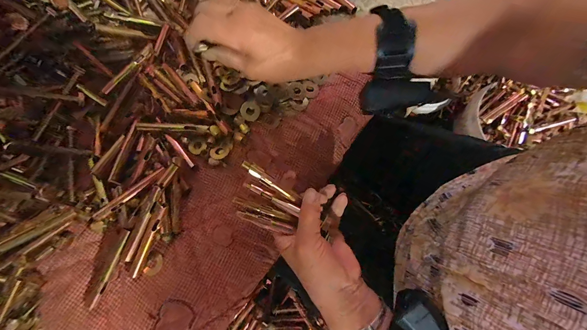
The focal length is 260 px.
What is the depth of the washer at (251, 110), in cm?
32.8
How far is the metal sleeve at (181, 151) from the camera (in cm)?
31.3
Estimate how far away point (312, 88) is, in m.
0.337
